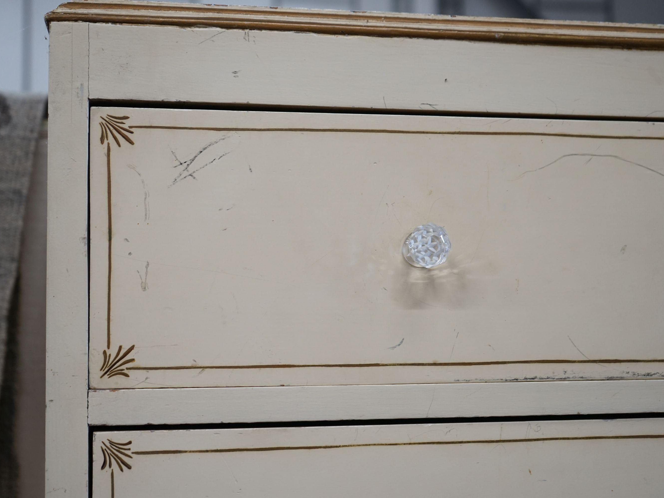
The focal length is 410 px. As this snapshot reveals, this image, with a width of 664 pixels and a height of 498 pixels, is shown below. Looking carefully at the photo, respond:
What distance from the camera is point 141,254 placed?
371 mm

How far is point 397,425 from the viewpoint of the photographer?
40cm

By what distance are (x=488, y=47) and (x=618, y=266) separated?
249 mm

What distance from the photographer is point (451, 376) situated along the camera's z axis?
0.40 meters

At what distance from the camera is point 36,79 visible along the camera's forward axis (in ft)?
2.53

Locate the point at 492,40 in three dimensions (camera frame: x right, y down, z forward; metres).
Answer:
(0.15, -0.20, 0.40)

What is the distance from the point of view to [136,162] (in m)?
0.37

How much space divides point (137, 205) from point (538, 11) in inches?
35.4

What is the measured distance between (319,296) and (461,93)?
0.78 feet

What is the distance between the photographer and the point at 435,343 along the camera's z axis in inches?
15.6

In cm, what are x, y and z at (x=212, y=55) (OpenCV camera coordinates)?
(-11, -18, 38)

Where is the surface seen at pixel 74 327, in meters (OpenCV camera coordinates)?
(-0.23, 0.07, 0.36)

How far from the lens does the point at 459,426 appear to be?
41 cm

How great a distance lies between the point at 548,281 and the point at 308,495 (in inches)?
12.1

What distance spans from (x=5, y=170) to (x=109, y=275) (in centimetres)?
44

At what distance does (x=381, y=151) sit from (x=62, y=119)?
29cm

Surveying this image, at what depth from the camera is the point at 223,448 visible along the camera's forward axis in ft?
1.25

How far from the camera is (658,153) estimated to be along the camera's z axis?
1.37ft
